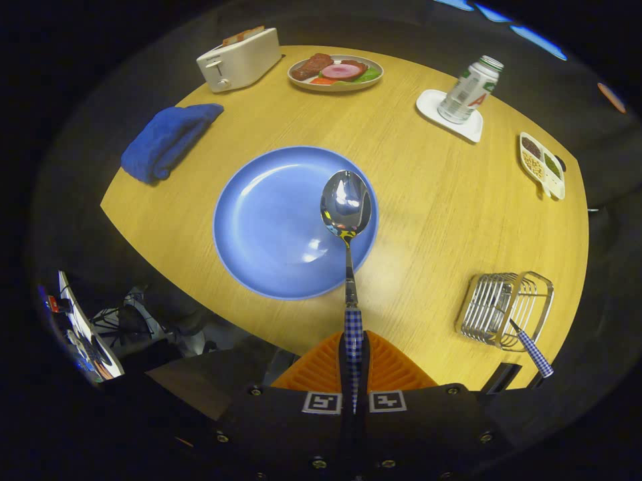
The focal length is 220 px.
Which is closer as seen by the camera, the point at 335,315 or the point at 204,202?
the point at 335,315

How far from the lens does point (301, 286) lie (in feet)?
0.817

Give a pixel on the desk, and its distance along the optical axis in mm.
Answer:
[445, 200], 276 mm

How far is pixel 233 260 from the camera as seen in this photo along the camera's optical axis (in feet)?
0.851

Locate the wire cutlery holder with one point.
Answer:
(505,310)

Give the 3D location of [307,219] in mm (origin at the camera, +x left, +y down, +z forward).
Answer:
(18, -31, 277)

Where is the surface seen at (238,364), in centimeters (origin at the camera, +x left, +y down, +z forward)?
(22.9, 35.5, 44.9)

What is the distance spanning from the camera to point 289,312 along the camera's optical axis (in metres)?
0.261

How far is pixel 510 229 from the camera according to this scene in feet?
0.836

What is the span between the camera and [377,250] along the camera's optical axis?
26.9 cm

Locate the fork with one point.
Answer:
[533, 352]

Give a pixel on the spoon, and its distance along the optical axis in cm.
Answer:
(347, 230), 19.5 cm

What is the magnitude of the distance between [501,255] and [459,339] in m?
0.160

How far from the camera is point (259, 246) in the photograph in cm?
27.4

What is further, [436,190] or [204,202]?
[204,202]

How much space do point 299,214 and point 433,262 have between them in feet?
0.621

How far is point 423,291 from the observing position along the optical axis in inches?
9.87

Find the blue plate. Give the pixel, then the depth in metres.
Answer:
[271, 224], 0.279 metres

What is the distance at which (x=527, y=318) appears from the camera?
0.211 meters

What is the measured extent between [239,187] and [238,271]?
0.415 ft

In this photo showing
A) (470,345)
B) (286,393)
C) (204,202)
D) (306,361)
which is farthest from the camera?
(204,202)

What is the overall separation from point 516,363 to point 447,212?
32.6cm
